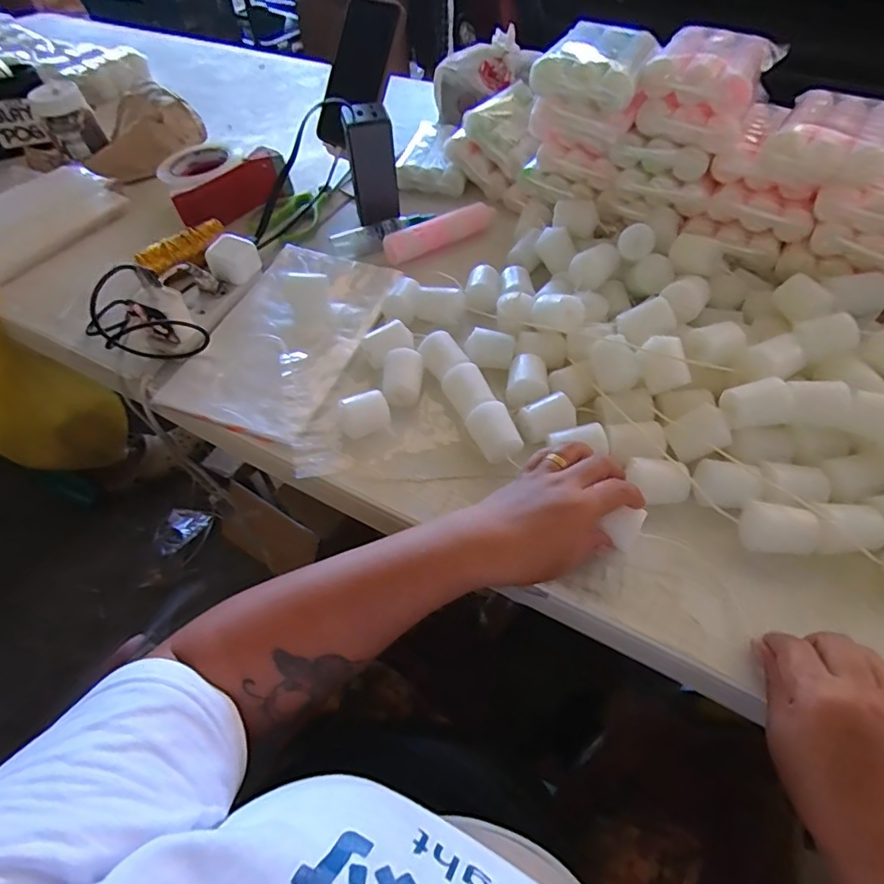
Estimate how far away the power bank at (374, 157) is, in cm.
60.9
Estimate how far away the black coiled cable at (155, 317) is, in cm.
49.5
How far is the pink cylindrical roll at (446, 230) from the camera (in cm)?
62.2
